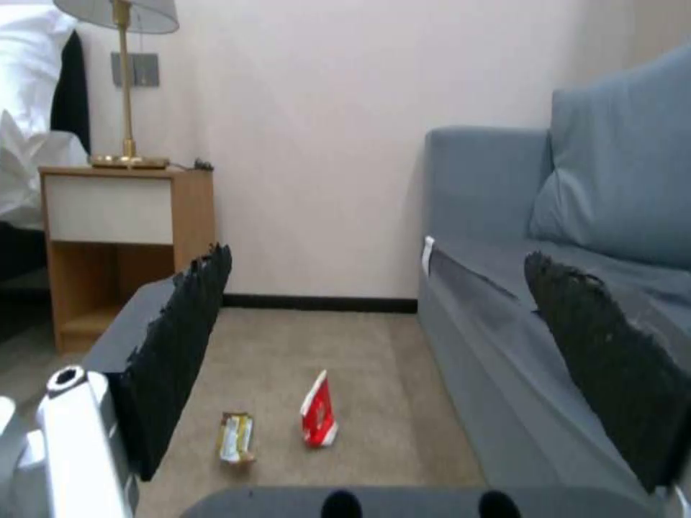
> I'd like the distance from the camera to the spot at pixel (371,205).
4.7 feet
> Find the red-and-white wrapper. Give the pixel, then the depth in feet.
(318,412), 2.7 feet
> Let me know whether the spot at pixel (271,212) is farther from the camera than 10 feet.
No
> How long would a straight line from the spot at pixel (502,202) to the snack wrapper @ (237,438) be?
3.4 feet
